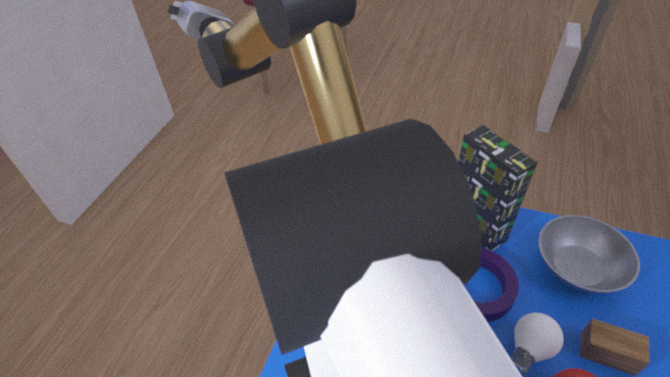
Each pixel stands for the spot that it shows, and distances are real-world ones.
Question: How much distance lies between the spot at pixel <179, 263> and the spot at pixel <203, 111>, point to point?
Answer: about 83.9 cm

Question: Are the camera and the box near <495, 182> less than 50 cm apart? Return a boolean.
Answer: false

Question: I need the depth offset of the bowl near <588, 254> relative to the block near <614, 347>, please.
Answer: about 13.5 cm

